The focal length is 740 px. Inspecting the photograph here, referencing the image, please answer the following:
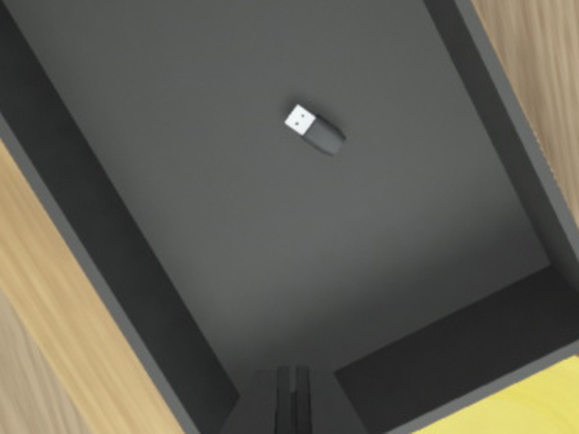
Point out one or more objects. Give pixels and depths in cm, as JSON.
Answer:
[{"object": "plug", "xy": [316, 130], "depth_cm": 39.0}, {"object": "bin", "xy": [196, 66], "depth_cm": 39.0}]

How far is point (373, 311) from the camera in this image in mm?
433

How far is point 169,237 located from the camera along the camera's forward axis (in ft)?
1.374

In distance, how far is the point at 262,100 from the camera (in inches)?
15.57

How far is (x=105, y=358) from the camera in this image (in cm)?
44.4

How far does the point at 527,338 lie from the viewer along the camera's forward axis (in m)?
0.374
